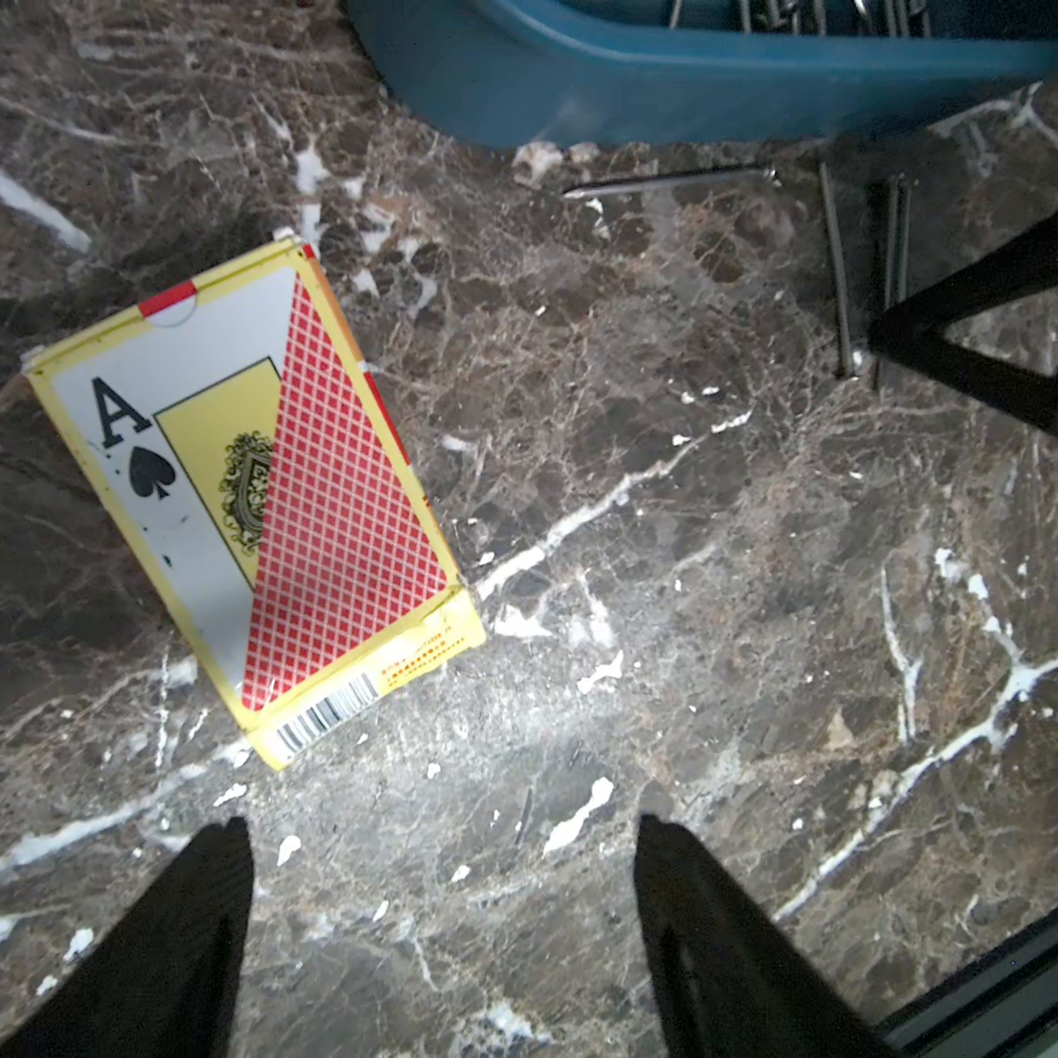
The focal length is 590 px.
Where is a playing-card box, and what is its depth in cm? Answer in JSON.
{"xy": [211, 402], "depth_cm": 13.5}
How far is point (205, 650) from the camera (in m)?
0.14
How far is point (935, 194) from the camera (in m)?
0.22
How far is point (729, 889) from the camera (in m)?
0.08
